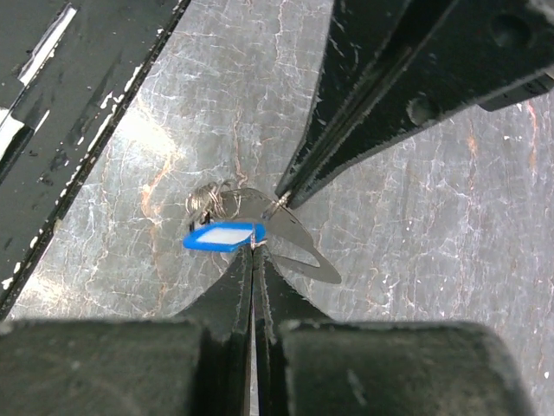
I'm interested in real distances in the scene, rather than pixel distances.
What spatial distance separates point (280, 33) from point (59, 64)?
0.631 ft

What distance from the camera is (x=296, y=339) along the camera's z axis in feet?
0.113

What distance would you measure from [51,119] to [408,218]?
339 mm

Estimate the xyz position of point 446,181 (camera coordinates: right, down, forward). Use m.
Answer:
(0.184, -0.029, 0.419)

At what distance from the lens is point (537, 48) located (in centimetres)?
6.6

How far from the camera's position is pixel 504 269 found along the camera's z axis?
1.459ft

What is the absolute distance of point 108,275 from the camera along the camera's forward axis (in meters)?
0.282

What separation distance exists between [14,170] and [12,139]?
0.022m

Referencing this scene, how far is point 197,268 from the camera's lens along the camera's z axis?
309 millimetres

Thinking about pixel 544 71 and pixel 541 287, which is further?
pixel 541 287

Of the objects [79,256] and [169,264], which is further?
[169,264]

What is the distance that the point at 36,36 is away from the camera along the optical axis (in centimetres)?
26.8

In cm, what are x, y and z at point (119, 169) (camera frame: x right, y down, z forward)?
(-12.5, -3.0, 28.9)

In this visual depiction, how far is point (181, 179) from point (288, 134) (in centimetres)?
10.8

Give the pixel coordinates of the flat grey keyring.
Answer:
(292, 236)

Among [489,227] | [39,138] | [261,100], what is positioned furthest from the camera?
[489,227]

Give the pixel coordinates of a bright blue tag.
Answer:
[223,235]

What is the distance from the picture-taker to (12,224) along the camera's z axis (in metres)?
0.259

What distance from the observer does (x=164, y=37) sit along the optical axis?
309 millimetres
